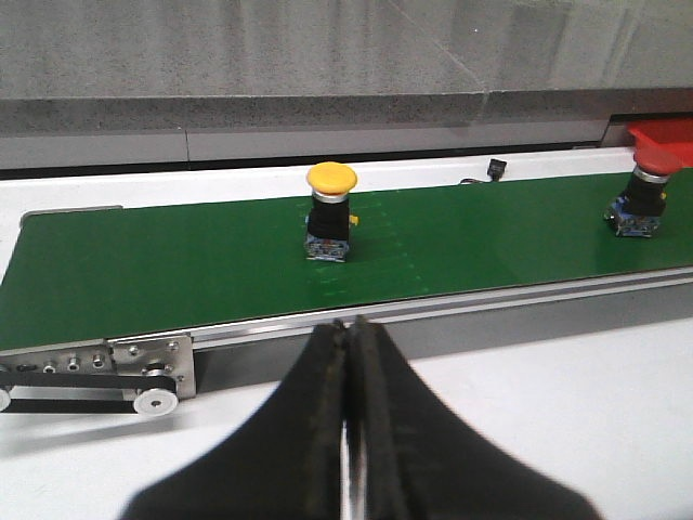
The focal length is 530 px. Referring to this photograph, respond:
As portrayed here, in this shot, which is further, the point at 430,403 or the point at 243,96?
the point at 243,96

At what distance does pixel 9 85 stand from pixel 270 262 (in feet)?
1.251

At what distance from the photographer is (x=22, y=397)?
336mm

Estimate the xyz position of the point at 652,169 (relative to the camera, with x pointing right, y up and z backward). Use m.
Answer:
(0.255, 0.056, -0.448)

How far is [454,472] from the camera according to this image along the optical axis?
6.3 centimetres

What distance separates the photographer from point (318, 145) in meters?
0.680

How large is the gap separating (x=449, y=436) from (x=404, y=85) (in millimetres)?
638

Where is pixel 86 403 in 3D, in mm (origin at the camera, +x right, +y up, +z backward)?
(-169, -108, -346)

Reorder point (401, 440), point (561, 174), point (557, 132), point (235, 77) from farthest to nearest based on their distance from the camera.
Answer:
point (557, 132) > point (561, 174) > point (235, 77) > point (401, 440)

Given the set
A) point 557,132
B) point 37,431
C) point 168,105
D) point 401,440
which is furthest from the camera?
point 557,132

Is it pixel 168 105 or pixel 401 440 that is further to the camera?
pixel 168 105

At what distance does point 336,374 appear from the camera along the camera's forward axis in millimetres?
95

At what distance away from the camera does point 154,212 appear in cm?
45.9

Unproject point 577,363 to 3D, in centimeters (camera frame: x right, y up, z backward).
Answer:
(19.6, -10.9, -45.6)

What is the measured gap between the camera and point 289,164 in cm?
68.7

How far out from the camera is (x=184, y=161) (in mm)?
650

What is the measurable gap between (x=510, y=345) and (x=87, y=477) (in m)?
0.338

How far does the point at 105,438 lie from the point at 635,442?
381 millimetres

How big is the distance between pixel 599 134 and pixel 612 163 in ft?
0.185

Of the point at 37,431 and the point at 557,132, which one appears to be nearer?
the point at 37,431

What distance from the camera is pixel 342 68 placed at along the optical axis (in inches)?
27.47

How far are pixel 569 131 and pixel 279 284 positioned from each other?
54.9 centimetres

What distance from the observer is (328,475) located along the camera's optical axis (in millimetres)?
67
